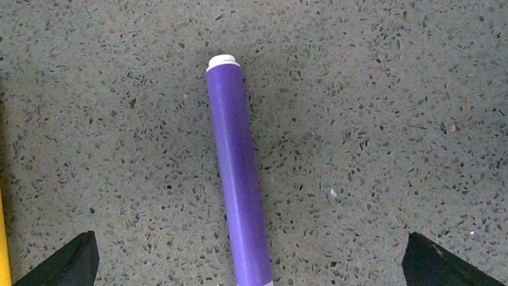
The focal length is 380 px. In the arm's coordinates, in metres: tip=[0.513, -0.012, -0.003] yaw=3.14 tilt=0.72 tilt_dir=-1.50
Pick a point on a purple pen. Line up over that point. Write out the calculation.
Purple pen: pixel (224, 72)
Going straight down, the gripper lands at: (240, 246)
Offset right in the picture ≈ -0.007 m
Offset up in the picture ≈ 0.071 m
Picture right, in the arm's axes = (cos(yaw), sin(yaw)) = (cos(3.14), sin(3.14)) = (-1.000, 0.002)
Picture up, in the arm's axes = (-sin(yaw), cos(yaw)) = (-0.002, -1.000)
Move = offset right × picture right + offset up × picture up = -0.007 × (-1.000, 0.002) + 0.071 × (-0.002, -1.000) = (0.007, -0.071) m
Target = tip + move = (0.513, -0.012) + (0.007, -0.071) = (0.520, -0.083) m
Distance to move = √(0.007² + (-0.071)²) = 0.071 m
Lined up before the move (within 0.02 m)? 0.071 ≥ 0.02, so no
